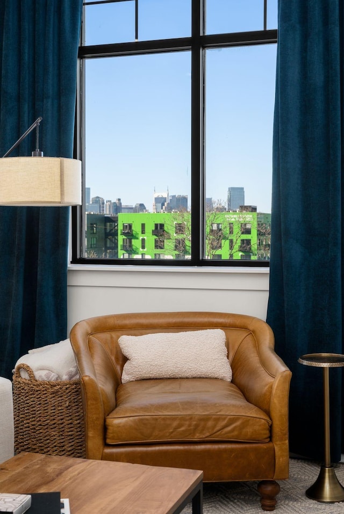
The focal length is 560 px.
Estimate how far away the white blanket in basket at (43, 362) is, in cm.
294.1
